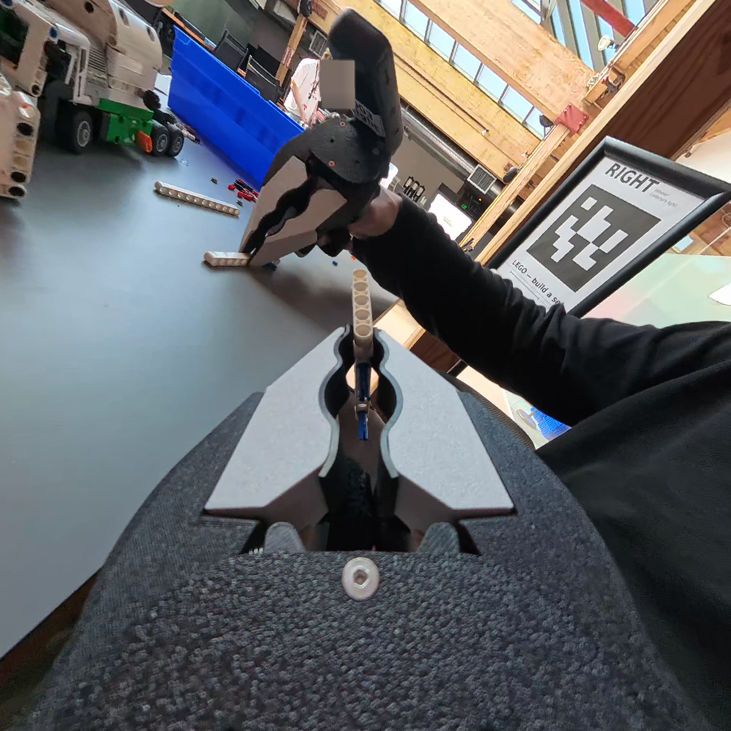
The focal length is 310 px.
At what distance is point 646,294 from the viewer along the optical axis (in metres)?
2.547

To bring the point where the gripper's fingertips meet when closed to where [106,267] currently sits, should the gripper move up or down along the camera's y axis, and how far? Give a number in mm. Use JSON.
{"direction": "up", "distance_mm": 39}

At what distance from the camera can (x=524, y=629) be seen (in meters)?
0.044

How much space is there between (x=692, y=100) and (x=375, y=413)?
3.029ft

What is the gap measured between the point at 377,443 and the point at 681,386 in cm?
27.7

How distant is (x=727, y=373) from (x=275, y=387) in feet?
1.175

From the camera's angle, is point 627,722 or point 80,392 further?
point 80,392

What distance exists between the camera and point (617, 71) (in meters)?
3.353

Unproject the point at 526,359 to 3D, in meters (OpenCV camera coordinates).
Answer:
(0.207, -0.008, 0.393)

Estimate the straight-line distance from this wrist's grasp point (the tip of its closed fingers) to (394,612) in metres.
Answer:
0.119

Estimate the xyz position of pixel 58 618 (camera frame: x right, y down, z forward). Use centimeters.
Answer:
(-7.6, 6.3, 7.6)

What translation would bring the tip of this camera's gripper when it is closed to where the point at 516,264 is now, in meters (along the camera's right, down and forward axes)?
(0.328, -0.205, 0.516)

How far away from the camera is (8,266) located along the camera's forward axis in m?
0.133

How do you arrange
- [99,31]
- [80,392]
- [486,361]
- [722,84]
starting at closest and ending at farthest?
[80,392]
[99,31]
[486,361]
[722,84]

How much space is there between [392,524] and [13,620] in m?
0.102

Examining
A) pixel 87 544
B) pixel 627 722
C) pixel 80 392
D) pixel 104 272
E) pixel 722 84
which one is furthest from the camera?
pixel 722 84

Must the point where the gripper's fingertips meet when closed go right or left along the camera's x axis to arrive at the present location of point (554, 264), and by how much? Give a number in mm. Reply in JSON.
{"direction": "right", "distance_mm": 374}

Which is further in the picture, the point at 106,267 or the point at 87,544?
the point at 106,267

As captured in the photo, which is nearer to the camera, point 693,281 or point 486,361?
point 486,361

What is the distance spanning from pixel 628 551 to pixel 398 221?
346 millimetres

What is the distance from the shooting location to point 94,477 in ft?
0.322

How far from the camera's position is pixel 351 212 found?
0.271 m

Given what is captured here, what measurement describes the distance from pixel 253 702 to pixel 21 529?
0.088 metres

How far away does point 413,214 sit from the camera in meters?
0.345

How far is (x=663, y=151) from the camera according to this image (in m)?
0.641

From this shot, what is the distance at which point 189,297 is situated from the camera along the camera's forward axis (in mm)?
191

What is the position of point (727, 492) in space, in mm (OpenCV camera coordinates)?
(233, 82, 197)
